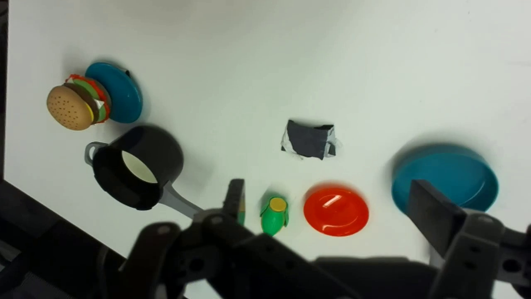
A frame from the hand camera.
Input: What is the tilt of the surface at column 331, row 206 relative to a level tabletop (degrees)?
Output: 4
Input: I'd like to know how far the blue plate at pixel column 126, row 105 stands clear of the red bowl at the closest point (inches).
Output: 11.1
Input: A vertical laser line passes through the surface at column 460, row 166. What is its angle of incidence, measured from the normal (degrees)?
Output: 7
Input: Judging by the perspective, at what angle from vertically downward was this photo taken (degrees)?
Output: 37
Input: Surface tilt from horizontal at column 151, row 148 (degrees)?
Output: 87
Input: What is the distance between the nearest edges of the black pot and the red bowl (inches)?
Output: 6.1
